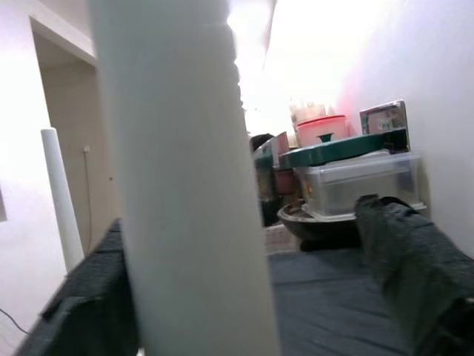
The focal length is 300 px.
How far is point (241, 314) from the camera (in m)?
0.061
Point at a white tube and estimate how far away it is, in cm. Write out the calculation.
Location: (196, 261)
Opposite edges: (119, 187), (252, 167)
Size in pixels = √((252 - 119)² + (187 - 167)²) = 134 px
Real size ≈ 2.7 cm
Depth = focal length × real size / size in pixels = 300 × 2.7 / 134 = 6.0 cm
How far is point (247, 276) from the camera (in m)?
0.061
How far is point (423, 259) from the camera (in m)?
0.066
